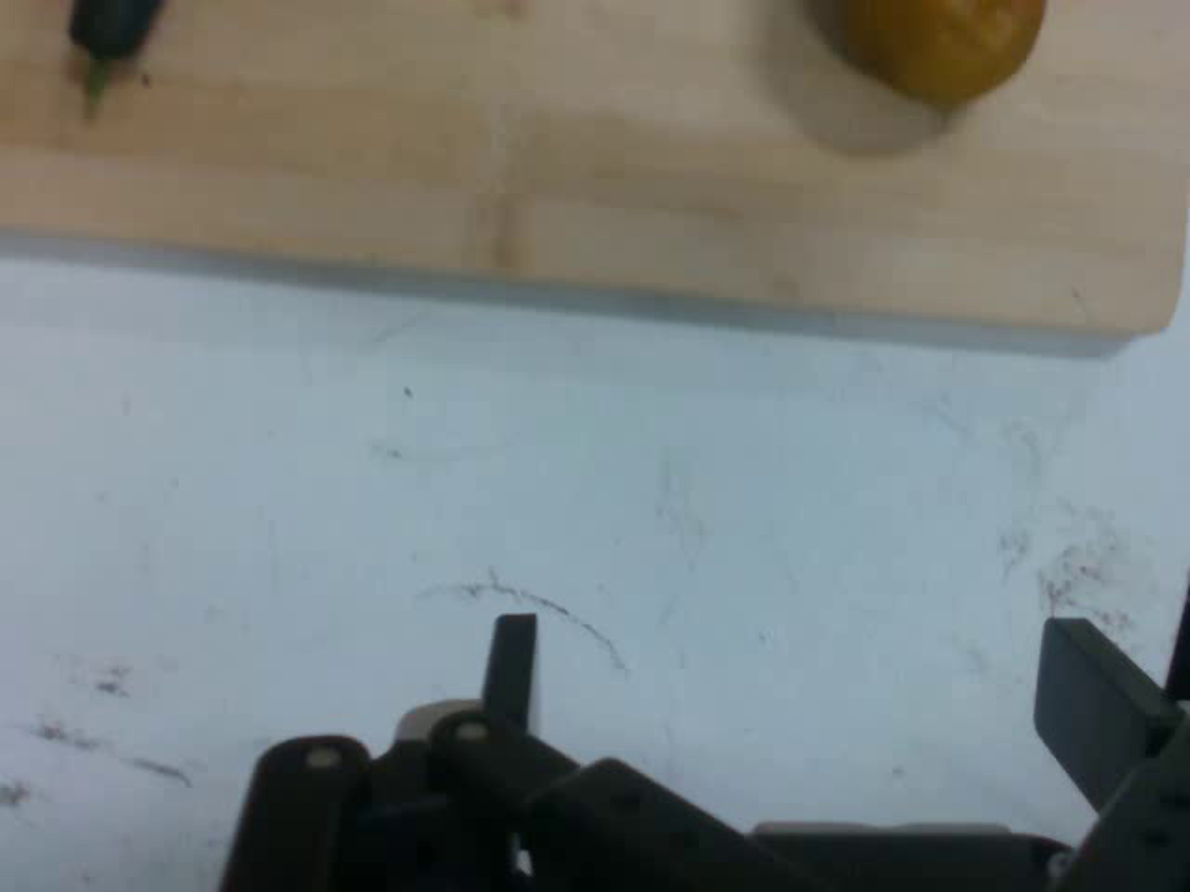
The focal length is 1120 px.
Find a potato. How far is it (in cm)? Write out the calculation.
Location: (941, 39)
Endpoints: (845, 56), (1027, 56)
Apparent size = 1027 − 845 = 182 px
True size ≈ 4.4 cm
Distance from the camera = focal length × true size / apparent size = 1120 × 4.4 / 182 = 27.1 cm
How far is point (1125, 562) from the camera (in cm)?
33.7
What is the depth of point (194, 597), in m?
0.328
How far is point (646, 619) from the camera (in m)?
0.334
